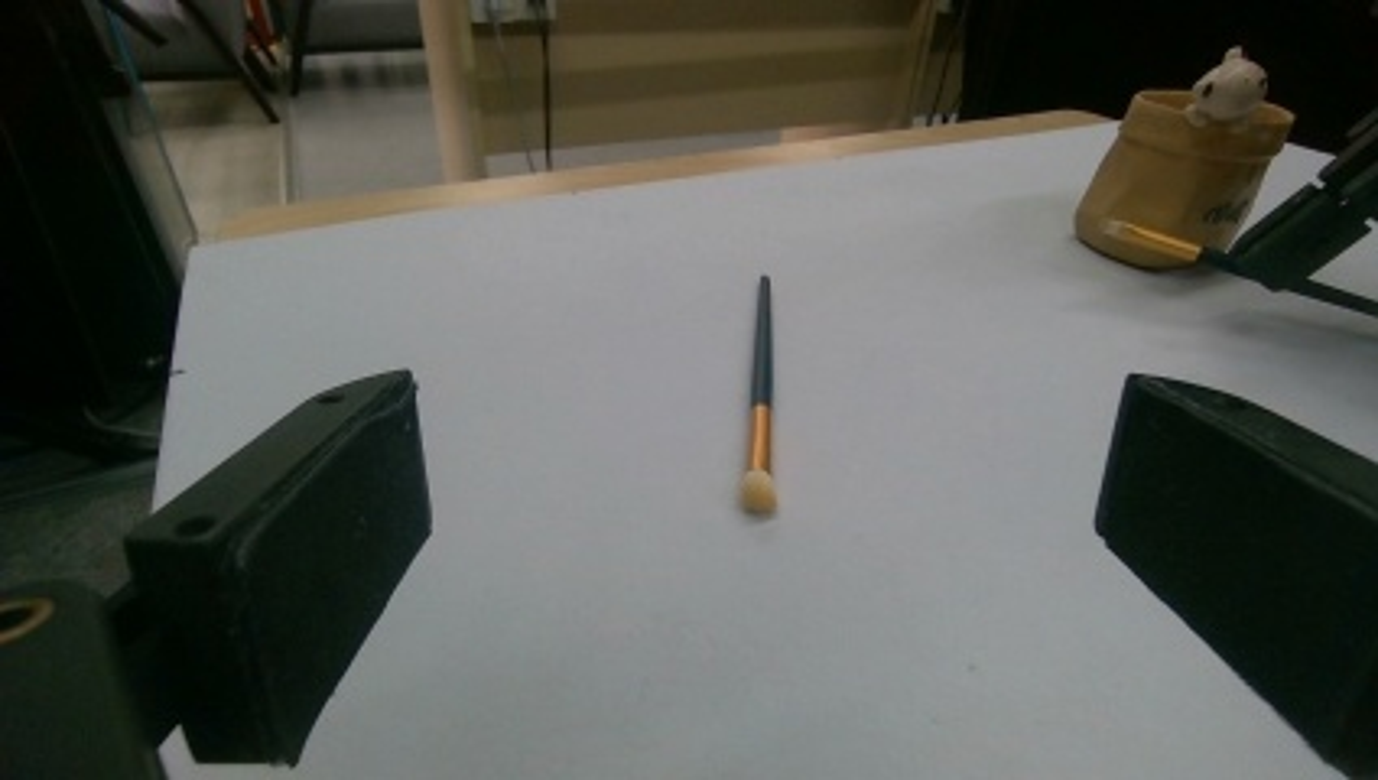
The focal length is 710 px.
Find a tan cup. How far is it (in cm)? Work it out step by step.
Position in the image: (1178, 173)
Edges: (1117, 143), (1248, 209)
Size in pixels = √((1248 - 1117)² + (209 - 143)²) = 147 px
Physical size ≈ 7.3 cm
Distance from the camera = focal length × physical size / size in pixels = 710 × 7.3 / 147 = 35.3 cm
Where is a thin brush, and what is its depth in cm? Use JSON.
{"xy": [758, 482], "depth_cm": 21.8}
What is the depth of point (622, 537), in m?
0.21
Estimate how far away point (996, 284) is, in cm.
35.7
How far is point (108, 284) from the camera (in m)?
1.15
